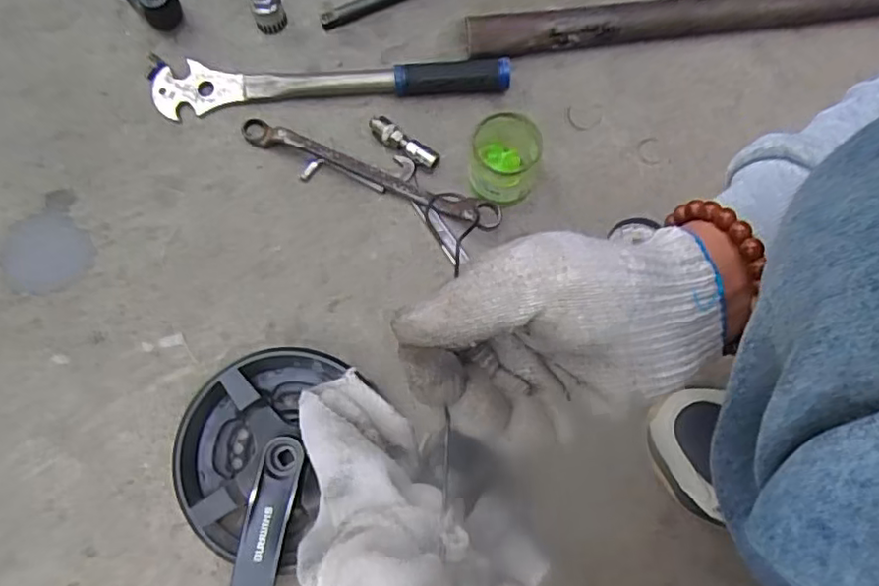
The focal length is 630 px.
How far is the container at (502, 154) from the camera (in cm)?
58.3
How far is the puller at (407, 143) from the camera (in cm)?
61.1
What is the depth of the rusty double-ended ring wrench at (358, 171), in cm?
59.8
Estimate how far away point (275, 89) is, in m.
0.61
